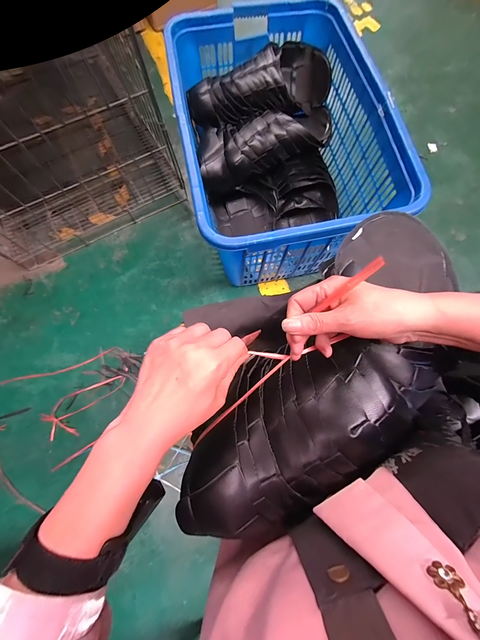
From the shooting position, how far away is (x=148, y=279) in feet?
2.948

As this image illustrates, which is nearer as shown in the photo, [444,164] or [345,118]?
[345,118]

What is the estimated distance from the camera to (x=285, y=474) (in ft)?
0.875

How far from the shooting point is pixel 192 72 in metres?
0.793

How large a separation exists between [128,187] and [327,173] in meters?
0.703

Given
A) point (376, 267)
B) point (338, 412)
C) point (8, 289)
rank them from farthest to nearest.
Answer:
1. point (8, 289)
2. point (338, 412)
3. point (376, 267)

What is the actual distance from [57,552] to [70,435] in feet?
2.399

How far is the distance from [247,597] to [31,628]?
0.513ft

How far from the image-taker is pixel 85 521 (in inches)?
7.92

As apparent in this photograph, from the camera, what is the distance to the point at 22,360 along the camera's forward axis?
850 mm

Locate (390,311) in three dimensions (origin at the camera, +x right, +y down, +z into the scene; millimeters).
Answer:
(126, -8, 226)

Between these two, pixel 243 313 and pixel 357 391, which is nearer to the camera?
pixel 357 391

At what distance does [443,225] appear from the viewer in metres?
0.949

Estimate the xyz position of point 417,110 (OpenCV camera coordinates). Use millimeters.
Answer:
(734, -868, 1092)

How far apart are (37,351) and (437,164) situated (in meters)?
1.639

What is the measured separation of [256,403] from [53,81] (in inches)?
63.47

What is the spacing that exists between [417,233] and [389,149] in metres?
0.379

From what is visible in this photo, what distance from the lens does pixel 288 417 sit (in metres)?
0.280

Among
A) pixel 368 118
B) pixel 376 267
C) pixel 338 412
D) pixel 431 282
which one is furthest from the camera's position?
pixel 368 118

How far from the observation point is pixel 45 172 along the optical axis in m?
0.954

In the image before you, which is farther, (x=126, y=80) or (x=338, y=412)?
(x=126, y=80)

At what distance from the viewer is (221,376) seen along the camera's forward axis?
0.236 meters

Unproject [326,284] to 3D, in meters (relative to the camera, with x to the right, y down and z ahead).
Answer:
(0.082, -0.034, 0.256)
